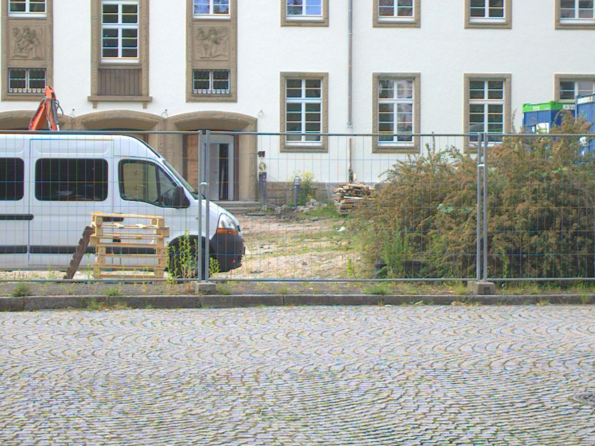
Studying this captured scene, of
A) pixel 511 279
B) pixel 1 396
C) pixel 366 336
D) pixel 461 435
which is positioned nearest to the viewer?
pixel 461 435

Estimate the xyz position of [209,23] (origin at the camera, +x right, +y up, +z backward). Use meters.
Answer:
(-2.79, 6.31, -55.31)

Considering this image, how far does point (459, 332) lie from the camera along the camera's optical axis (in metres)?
16.1

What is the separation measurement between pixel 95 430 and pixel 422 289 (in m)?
11.8

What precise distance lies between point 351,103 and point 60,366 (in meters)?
42.9

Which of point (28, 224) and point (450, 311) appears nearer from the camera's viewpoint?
point (450, 311)

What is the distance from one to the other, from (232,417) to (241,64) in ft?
148

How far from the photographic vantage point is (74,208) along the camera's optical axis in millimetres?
26839

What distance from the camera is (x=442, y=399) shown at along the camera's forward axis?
11.6 meters

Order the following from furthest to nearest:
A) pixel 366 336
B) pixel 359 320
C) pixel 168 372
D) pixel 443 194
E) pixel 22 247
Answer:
1. pixel 22 247
2. pixel 443 194
3. pixel 359 320
4. pixel 366 336
5. pixel 168 372

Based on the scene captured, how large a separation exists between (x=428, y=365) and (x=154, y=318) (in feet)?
16.6

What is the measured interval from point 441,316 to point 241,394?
6226 mm

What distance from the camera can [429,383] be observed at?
40.9ft

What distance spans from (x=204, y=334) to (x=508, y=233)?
25.0ft

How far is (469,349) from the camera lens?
47.9 ft

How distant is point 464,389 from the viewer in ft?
39.8

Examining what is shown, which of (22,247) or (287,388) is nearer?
(287,388)

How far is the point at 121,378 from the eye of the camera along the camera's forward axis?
1272 centimetres

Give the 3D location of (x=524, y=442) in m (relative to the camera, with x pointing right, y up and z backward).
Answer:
(1.30, -1.25, -10.01)

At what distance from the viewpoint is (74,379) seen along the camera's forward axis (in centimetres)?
1260

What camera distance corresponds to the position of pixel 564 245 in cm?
2251

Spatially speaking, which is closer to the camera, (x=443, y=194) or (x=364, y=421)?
(x=364, y=421)

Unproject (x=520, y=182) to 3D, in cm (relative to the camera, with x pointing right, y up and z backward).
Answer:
(298, 54, -2327)
